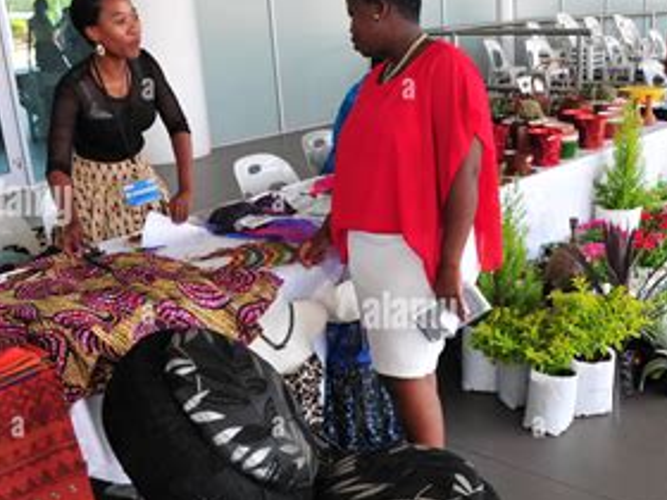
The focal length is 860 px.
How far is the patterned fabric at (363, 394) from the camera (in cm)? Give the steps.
Edge pixels: (328, 323), (370, 449)
Real size ~ 39.0 cm
Size in pixels = sqrt((370 - 328)**2 + (449 - 323)**2) = 133 px
Distance = focal length * real size / size in pixels = 860 * 39.0 / 133 = 252.2 cm
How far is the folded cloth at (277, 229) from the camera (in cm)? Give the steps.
Edge pixels: (237, 228), (312, 236)
Real size ~ 22.2 cm
Size in pixels = sqrt((312 - 237)**2 + (236 - 228)**2) = 75 px
Distance = focal length * real size / size in pixels = 860 * 22.2 / 75 = 254.6 cm
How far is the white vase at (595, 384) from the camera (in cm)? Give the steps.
Edge pixels: (610, 351), (609, 414)
Real size ~ 20.7 cm
Size in pixels = sqrt((610 - 609)**2 + (414 - 351)**2) = 63 px
Distance = focal length * real size / size in pixels = 860 * 20.7 / 63 = 282.6 cm
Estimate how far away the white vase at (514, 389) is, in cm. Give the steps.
Edge pixels: (513, 362), (513, 410)
Real size ~ 16.2 cm
Size in pixels = 410 - 362 = 48 px
Distance = focal length * real size / size in pixels = 860 * 16.2 / 48 = 290.2 cm
